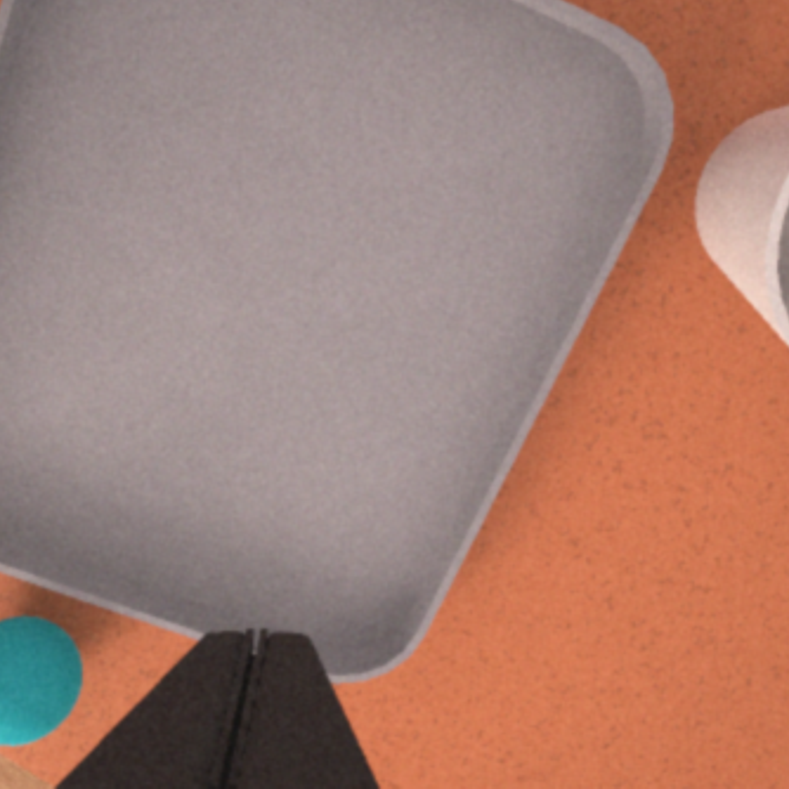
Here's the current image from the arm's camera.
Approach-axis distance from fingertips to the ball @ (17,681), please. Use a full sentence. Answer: Measured along the approach axis, the fingertips are short of the ball @ (17,681) by 16 cm.
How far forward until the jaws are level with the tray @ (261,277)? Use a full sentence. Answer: Ignoring sideways offset, the tray @ (261,277) is ahead of the fingertips along the approach axis by 19 cm.
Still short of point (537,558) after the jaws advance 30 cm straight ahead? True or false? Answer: False
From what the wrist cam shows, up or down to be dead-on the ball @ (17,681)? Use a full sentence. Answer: Per the wrist feed, pointing the jaws at the ball @ (17,681) needs a move down.
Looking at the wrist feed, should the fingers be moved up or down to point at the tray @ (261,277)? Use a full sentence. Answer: Pointing the TCP at the tray @ (261,277) means moving it in the image up.
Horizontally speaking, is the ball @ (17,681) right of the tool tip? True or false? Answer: False
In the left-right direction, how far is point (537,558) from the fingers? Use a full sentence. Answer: Measured sideways from the fingers, the position of point (537,558) is 8 cm right.
